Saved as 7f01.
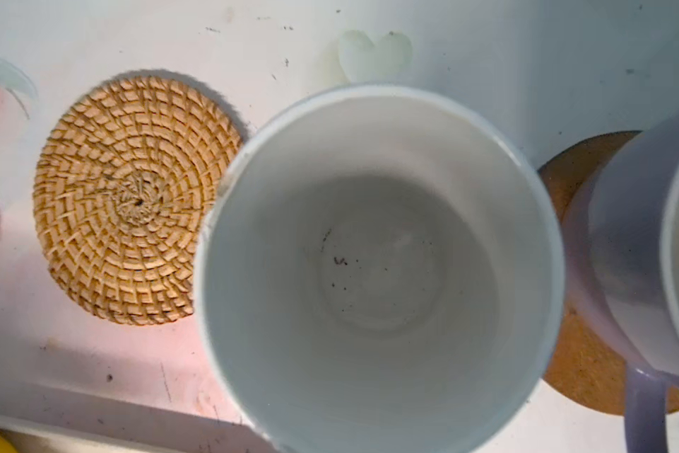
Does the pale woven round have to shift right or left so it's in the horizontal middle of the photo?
right
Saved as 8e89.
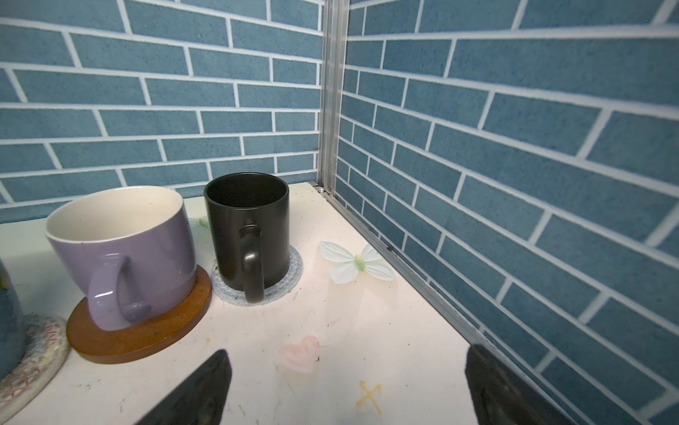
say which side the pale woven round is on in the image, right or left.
left
